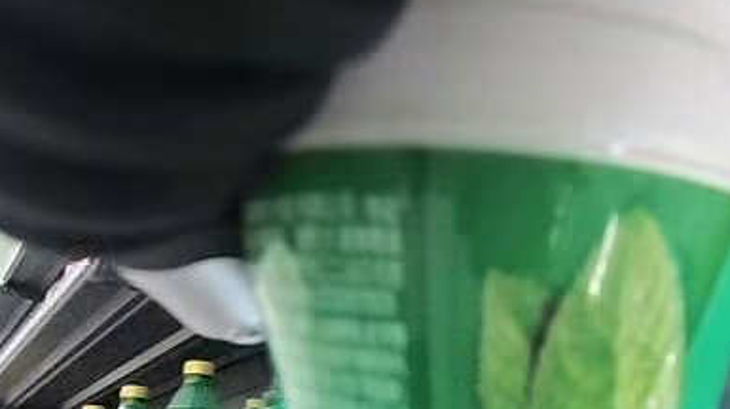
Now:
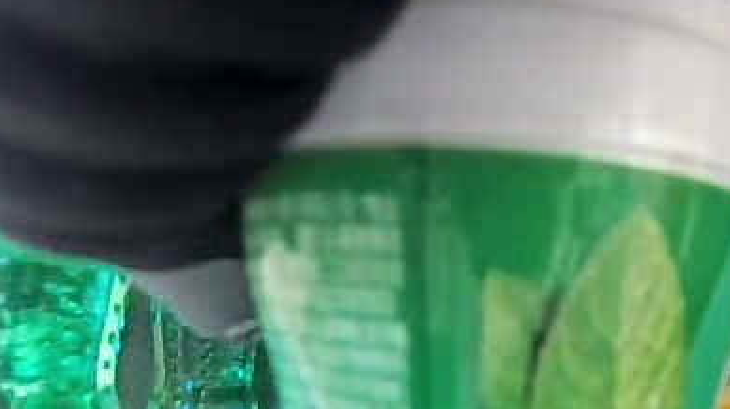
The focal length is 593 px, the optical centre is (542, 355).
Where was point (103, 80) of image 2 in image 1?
on the gripper
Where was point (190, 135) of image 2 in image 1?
on the gripper
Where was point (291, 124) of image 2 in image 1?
on the gripper
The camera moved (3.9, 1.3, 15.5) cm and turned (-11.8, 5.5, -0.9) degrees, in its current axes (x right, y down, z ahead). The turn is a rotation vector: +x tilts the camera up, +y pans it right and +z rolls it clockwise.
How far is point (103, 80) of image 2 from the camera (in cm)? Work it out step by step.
Same point in image 1: it moves with the camera, so can't triangulate
Depth ~ 4.7 cm
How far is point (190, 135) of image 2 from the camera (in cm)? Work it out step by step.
Same point in image 1: it moves with the camera, so can't triangulate
Depth ~ 5.0 cm
